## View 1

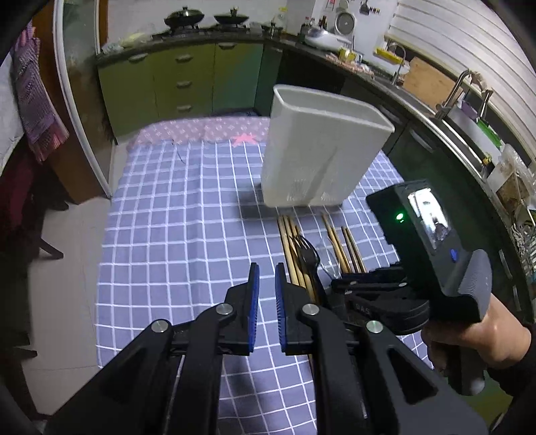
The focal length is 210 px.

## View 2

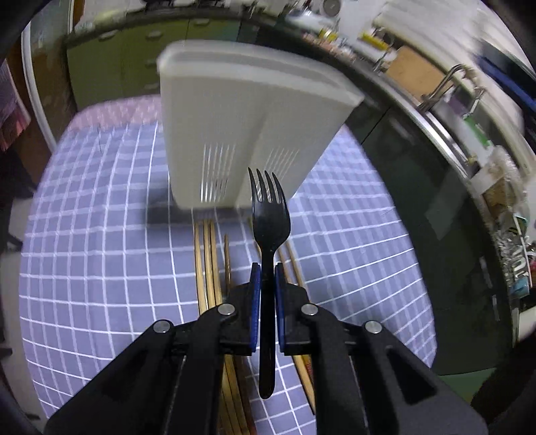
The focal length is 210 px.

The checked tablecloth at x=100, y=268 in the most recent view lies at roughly 6.6 in from the camera.
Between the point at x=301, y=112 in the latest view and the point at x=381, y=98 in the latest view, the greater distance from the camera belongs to the point at x=381, y=98 in the latest view.
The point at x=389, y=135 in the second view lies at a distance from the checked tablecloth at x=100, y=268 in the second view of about 35.3 in.
